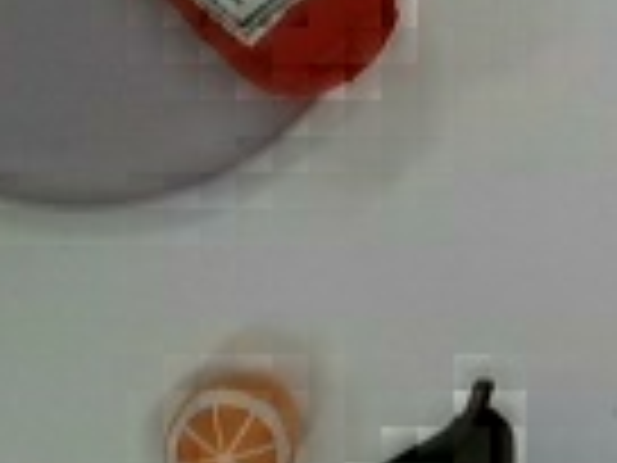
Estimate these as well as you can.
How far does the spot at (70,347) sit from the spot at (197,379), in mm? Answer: approx. 53 mm
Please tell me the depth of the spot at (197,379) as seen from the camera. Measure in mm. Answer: approx. 573 mm
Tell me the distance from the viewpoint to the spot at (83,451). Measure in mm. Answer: approx. 585 mm
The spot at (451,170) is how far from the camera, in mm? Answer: approx. 558 mm
